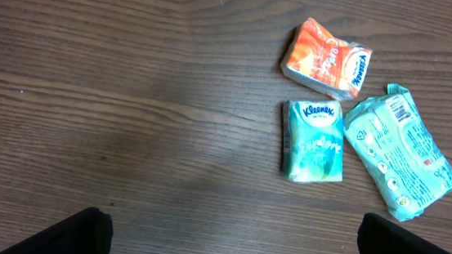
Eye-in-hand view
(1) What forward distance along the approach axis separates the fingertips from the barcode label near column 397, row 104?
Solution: About 169 mm, forward only.
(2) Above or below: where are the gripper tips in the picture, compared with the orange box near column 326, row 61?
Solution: The gripper tips appear below the orange box near column 326, row 61 in the picture.
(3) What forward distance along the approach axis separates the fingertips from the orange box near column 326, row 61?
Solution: About 172 mm, forward only.
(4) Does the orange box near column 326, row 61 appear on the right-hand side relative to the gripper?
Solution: Yes.
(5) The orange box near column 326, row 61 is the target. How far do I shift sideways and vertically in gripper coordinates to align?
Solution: It's 85 mm right and 23 mm up in the gripper's frame.
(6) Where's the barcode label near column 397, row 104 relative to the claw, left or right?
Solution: My answer: right.
